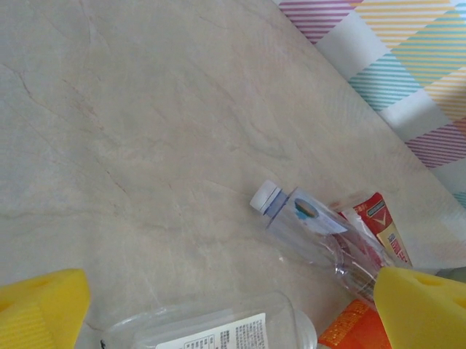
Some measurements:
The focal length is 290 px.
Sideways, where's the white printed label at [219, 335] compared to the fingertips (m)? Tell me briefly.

About 0.007 m to the left.

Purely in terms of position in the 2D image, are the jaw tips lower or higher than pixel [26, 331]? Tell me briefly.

The jaw tips are higher in the 2D image.

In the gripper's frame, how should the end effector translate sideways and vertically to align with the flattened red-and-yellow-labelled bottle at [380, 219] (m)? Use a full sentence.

Move the gripper 0.163 m to the right and 0.104 m down.

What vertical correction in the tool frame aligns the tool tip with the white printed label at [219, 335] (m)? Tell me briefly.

Offset is 0.108 m down.

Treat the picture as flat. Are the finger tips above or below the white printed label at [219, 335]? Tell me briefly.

In the picture, the finger tips are above the white printed label at [219, 335].

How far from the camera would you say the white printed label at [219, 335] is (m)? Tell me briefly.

The depth is 0.191 m.

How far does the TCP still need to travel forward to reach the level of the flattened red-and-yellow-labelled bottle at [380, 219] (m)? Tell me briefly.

The flattened red-and-yellow-labelled bottle at [380, 219] is 0.185 m ahead.

